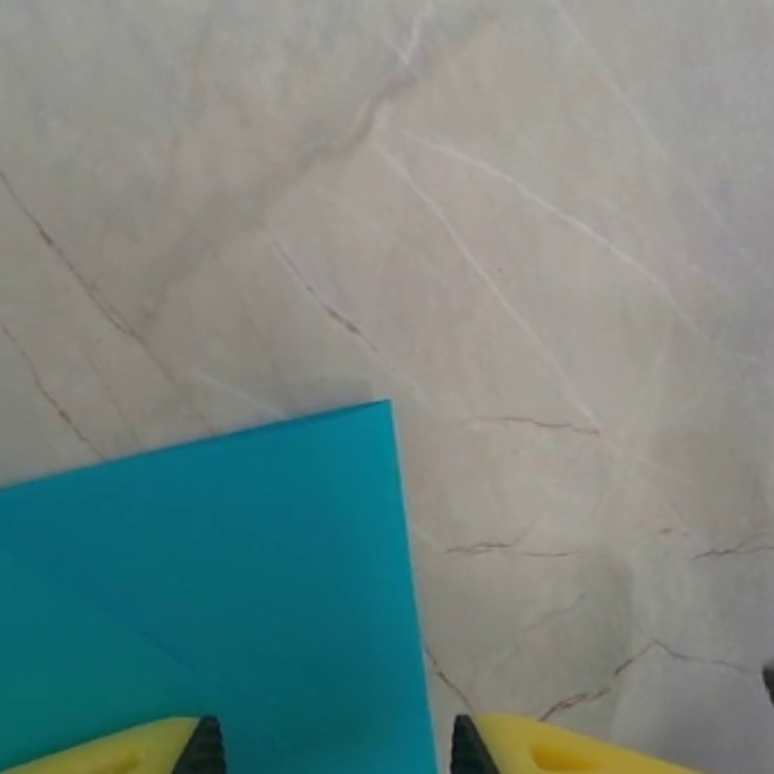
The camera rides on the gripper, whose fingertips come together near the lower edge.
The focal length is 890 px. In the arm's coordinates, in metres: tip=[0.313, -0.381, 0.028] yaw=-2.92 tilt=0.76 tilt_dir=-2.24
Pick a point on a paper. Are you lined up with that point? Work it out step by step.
Paper: pixel (71, 593)
Spot straight below the gripper: (279, 733)
Gap right in the picture ≈ -0.023 m
Gap up in the picture ≈ 0.019 m
Picture right, in the arm's axes = (cos(yaw), sin(yaw)) = (cos(-2.92), sin(-2.92)) = (-0.976, -0.220)
Picture up, in the arm's axes = (-sin(yaw), cos(yaw)) = (0.220, -0.976)
Move = gap right × picture right + gap up × picture up = -0.023 × (-0.976, -0.220) + 0.019 × (0.220, -0.976) = (0.027, -0.013) m
Target = tip + move = (0.313, -0.381) + (0.027, -0.013) = (0.340, -0.394) m
Distance to move = √(0.027² + (-0.013)²) = 0.030 m
Lined up (within 0.02 m)? 0.030 ≥ 0.02, so no
